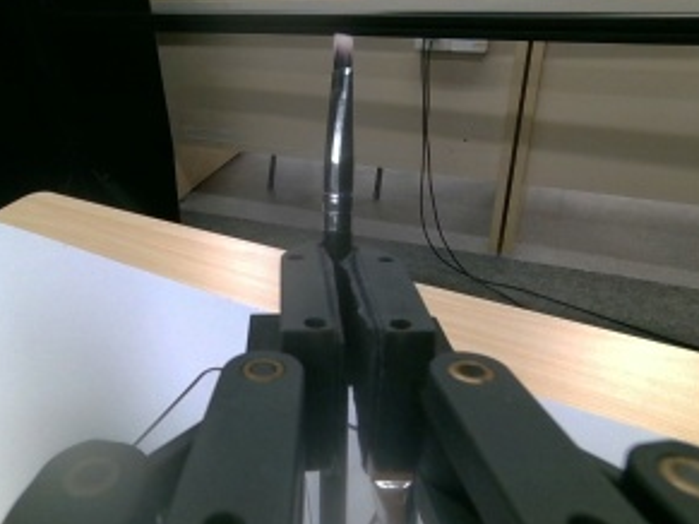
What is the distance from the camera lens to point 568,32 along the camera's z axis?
865 mm

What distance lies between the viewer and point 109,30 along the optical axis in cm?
114.3

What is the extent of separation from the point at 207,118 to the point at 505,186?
940 millimetres

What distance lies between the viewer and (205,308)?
1.314 feet

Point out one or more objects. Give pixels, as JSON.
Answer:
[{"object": "slim brush", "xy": [337, 150]}]

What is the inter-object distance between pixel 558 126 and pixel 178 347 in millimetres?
1222

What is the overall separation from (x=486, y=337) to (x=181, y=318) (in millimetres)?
230

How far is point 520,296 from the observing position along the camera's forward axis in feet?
4.925

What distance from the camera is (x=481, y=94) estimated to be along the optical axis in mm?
1344

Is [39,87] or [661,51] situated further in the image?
[661,51]

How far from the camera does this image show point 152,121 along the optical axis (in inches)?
50.51

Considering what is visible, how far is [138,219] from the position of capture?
22.02 inches

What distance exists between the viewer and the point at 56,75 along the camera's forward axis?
1089 mm

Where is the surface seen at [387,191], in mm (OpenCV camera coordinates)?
(132, -254, 1888)

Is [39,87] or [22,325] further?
[39,87]

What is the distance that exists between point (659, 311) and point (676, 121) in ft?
1.606

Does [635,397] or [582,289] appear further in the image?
[582,289]

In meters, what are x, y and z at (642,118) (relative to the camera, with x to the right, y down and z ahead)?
(0.666, -0.328, 1.265)
